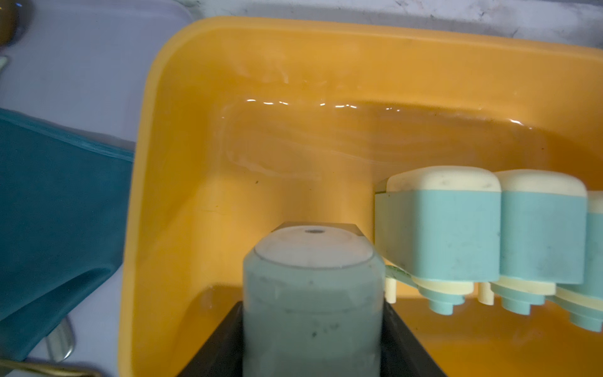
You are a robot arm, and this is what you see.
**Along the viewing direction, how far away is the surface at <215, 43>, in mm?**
144 mm

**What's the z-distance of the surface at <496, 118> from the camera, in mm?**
205 mm

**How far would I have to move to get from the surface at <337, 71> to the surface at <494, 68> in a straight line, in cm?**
12 cm

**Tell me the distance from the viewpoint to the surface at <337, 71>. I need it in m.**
0.17 m

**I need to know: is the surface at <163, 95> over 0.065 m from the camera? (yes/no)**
yes

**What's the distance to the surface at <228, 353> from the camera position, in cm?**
7 cm

